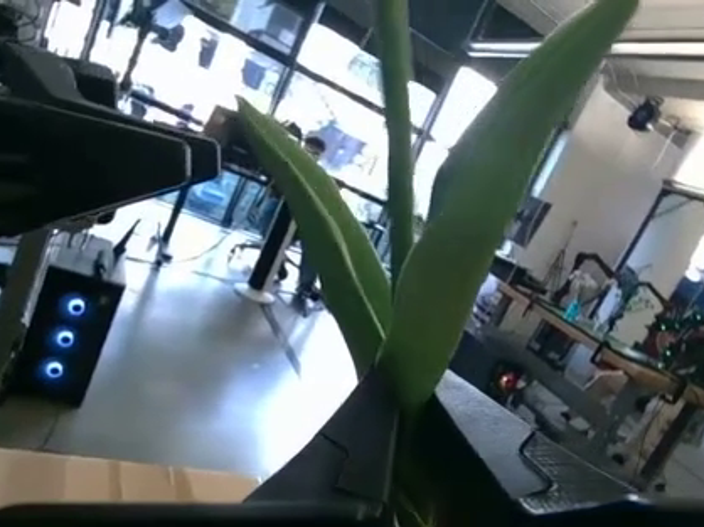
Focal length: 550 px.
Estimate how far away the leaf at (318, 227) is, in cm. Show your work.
Real size ≈ 1.1 cm
Edges: (301, 236), (350, 213)
Size in pixels = √((350 - 301)² + (236 - 213)²) = 54 px
Depth = focal length × real size / size in pixels = 550 × 1.1 / 54 = 11.2 cm
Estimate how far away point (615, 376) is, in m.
2.856
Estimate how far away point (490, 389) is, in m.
3.263
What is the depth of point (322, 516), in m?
0.034
